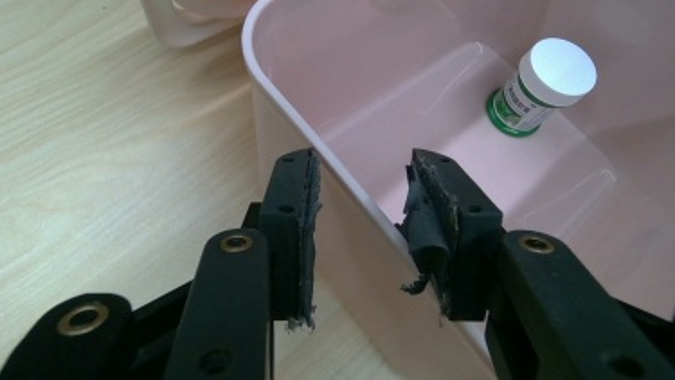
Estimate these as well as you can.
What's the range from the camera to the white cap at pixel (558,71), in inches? I'd estimate 8.6 in.
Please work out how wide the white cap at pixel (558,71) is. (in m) Something like 0.039 m.
